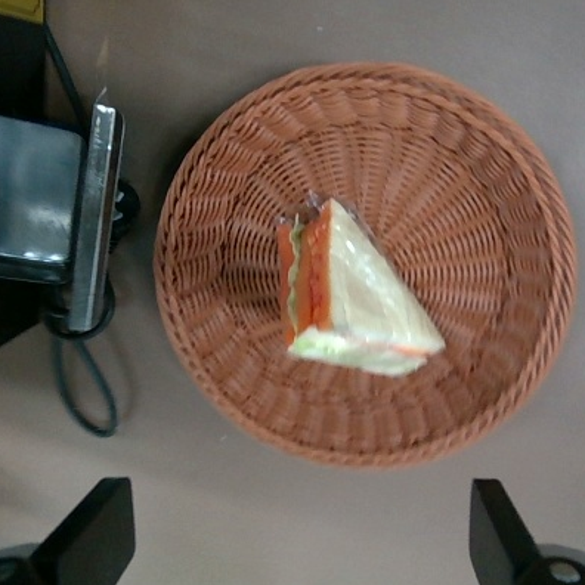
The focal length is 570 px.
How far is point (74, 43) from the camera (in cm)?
40.9
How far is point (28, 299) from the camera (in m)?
0.44
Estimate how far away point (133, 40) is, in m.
0.41
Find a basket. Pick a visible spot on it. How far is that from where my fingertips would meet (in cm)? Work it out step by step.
Where the fingertips would meet: pixel (307, 486), depth ≈ 16.3 cm
Basket: pixel (507, 223), depth ≈ 41.5 cm
Forward = object depth - fingertip depth = 41.5 - 16.3 = 25.2 cm
Right of the fingertips ≈ 12.6 cm
Down from the fingertips ≈ -11.0 cm
Total distance = sqrt(forward^2 + right^2 + down^2) = sqrt(25.2^2 + 12.6^2 + (-11.0)^2) = 30.2 cm
